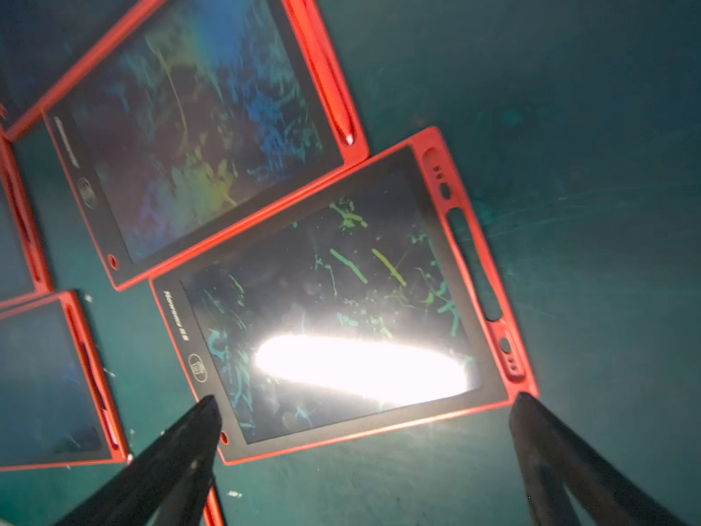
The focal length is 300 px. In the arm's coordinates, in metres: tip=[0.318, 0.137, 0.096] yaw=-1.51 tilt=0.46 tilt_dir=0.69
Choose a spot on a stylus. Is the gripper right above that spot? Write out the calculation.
Stylus: at (318, 64)
Going straight down, the gripper lands at: (399, 326)
Offset right in the picture: about -0.049 m
Offset up in the picture: about 0.139 m
Picture right, in the arm's axes = (cos(yaw), sin(yaw)) = (cos(-1.51), sin(-1.51)) = (0.061, -0.998)
Picture up, in the arm's axes = (-sin(yaw), cos(yaw)) = (0.998, 0.061)
Move = offset right * picture right + offset up * picture up = -0.049 * (0.061, -0.998) + 0.139 * (0.998, 0.061) = (0.136, 0.057) m
New position = tip + move = (0.318, 0.137) + (0.136, 0.057) = (0.454, 0.194) m
Distance to move = sqrt(0.136^2 + 0.057^2) = 0.147 m
Lined up (within 0.02 m)? 0.147 >= 0.02, so no
